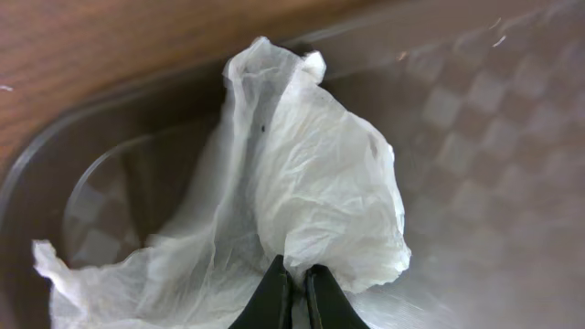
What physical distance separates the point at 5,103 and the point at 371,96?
0.137 metres

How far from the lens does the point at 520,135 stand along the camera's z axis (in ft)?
0.365

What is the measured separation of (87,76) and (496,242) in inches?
6.57

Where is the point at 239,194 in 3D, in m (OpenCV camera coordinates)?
(-0.020, 0.010, 0.105)

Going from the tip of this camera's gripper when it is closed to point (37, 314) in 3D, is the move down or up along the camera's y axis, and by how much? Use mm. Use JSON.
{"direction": "down", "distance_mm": 22}

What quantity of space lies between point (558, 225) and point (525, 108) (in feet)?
0.152

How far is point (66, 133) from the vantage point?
4.33 inches

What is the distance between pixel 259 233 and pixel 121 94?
73mm

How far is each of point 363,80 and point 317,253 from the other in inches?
2.53

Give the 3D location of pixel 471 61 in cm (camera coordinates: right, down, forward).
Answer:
(6.7, -3.9, 11.1)

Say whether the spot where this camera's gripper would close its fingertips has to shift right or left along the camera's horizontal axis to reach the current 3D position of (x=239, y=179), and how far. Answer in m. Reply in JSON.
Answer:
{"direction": "left", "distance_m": 0.019}

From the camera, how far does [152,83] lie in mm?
111

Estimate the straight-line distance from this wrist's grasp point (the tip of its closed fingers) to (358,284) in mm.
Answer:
23

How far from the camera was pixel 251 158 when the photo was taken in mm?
104

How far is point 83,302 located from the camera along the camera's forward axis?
0.104 m

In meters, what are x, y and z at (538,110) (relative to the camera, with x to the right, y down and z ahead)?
(0.093, -0.021, 0.111)

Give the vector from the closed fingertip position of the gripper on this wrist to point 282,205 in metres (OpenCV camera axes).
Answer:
(-0.003, -0.020, 0.004)

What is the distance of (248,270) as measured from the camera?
0.106 m

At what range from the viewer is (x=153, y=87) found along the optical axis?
111 mm

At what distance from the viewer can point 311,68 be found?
0.339 feet

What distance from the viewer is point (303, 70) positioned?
0.102 meters

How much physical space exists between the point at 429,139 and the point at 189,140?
0.295 ft
